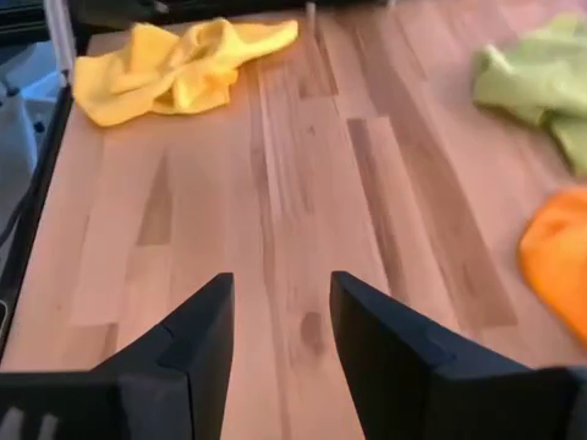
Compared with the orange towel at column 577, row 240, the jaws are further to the left in the image.
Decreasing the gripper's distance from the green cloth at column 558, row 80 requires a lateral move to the right.
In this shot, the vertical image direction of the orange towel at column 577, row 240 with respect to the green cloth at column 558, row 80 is down.
